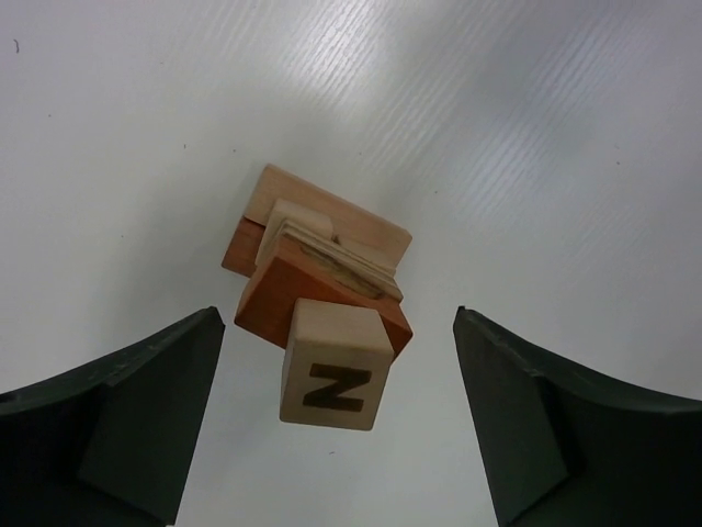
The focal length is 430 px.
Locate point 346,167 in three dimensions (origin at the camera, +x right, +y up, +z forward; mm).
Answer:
(-5, 53, 238)

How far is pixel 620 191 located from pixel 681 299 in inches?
3.91

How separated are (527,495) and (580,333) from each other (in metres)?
0.24

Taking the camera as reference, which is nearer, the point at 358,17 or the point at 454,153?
the point at 358,17

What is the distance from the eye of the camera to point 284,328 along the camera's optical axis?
0.15 m

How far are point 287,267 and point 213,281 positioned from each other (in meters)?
0.12

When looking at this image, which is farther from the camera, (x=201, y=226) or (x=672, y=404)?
(x=201, y=226)

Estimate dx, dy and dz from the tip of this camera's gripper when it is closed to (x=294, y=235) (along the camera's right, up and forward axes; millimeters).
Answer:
(-18, 30, 28)

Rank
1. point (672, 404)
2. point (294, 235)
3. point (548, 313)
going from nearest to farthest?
point (672, 404) < point (294, 235) < point (548, 313)

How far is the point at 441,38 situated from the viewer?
0.729ft

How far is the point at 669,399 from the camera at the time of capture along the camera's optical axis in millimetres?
72

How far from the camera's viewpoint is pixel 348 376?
0.424ft

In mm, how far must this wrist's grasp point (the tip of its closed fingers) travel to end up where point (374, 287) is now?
40

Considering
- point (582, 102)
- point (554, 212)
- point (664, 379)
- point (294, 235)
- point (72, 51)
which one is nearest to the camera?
point (294, 235)

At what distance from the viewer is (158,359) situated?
10.1cm

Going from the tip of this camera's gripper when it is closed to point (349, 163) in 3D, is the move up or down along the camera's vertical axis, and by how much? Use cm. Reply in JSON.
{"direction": "up", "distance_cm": 7.4}

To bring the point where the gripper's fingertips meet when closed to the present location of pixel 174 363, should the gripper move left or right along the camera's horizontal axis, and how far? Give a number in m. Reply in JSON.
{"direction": "left", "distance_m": 0.040}

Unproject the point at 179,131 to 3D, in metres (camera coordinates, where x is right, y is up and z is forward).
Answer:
(-0.091, 0.069, 0.222)

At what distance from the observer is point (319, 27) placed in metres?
0.21

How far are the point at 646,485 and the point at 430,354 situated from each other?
0.757ft

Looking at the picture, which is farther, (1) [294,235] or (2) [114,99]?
(2) [114,99]

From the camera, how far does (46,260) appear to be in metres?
0.23

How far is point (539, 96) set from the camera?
238mm

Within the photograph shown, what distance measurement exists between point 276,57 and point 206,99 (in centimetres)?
4.2

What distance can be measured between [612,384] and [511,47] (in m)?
0.20

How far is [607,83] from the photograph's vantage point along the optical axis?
24.0 centimetres

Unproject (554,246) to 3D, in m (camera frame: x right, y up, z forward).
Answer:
(0.126, 0.011, 0.271)
